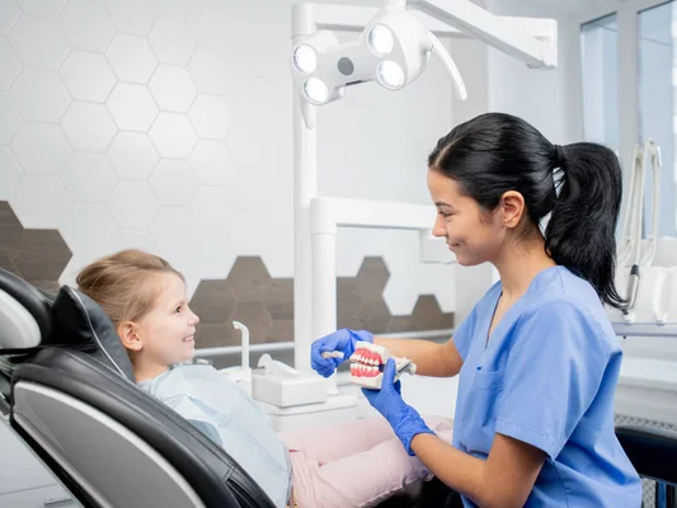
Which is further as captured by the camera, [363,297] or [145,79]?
[363,297]

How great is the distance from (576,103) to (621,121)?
0.24m

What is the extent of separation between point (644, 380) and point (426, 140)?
1.17 meters

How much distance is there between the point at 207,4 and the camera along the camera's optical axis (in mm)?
2119

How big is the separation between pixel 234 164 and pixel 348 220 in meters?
0.75

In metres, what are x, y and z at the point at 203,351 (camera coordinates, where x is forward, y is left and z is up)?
(2.03, 0.41, -0.29)

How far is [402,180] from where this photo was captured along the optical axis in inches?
101

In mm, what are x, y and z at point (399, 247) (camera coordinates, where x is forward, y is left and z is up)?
(2541, -231, 27)

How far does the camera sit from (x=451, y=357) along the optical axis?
1.51 meters

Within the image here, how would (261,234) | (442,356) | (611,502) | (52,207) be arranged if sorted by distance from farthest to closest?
1. (261,234)
2. (52,207)
3. (442,356)
4. (611,502)

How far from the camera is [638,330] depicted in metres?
1.51

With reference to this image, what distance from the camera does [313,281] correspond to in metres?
1.53

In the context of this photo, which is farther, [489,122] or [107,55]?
[107,55]

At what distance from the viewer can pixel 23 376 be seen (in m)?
0.76

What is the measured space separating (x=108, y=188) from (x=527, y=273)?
4.12 ft

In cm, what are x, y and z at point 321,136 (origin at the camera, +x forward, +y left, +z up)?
(235, 6, 41)

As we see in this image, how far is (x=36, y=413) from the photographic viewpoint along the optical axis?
774 millimetres

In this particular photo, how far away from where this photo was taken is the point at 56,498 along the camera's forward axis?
5.01 feet

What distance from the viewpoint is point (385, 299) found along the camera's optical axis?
2489 mm

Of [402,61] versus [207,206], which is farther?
[207,206]

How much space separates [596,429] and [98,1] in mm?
1722

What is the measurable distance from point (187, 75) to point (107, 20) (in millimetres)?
269

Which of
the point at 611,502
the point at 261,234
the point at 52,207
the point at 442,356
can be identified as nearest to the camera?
the point at 611,502
